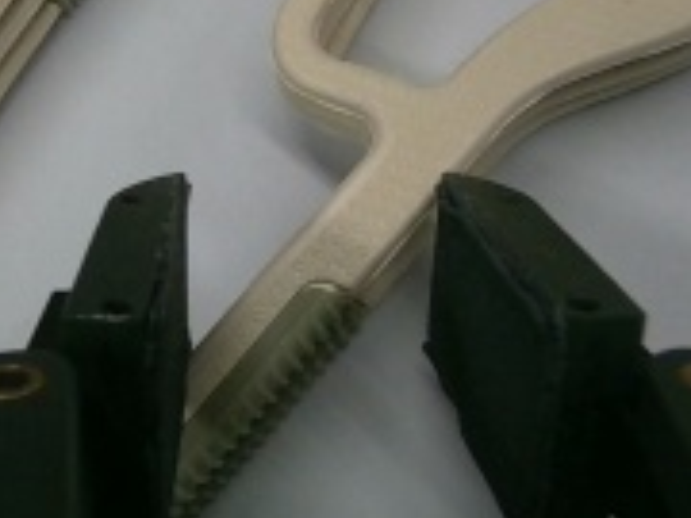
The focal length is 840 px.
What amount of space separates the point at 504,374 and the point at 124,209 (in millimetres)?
43

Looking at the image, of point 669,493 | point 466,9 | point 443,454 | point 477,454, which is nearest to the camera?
point 669,493

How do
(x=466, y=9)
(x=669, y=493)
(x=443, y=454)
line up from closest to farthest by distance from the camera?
(x=669, y=493) → (x=443, y=454) → (x=466, y=9)

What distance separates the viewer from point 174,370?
3.35 inches

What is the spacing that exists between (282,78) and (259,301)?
0.04 m

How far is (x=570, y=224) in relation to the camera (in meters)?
0.12

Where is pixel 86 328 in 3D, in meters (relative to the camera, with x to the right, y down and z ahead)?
(-0.022, 0.006, 0.070)

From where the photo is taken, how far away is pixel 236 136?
133mm

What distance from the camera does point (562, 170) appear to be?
0.12 m

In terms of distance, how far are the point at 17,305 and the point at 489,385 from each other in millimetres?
80

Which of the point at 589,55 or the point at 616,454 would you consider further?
the point at 589,55

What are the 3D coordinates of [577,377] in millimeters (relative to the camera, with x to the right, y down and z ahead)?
(19, 10, 72)

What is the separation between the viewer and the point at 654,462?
0.07 metres

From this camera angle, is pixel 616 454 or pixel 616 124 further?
pixel 616 124

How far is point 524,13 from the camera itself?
0.406 ft

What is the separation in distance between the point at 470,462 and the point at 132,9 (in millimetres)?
95

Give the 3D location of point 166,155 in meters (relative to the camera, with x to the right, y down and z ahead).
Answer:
(-0.029, -0.017, 0.134)

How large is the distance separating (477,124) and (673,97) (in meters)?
0.03

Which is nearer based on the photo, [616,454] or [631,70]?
[616,454]

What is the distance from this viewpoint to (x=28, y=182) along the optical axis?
13.6cm

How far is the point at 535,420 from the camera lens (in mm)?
75

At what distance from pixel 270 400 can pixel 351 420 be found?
1.1cm

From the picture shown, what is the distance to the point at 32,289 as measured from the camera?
0.13m
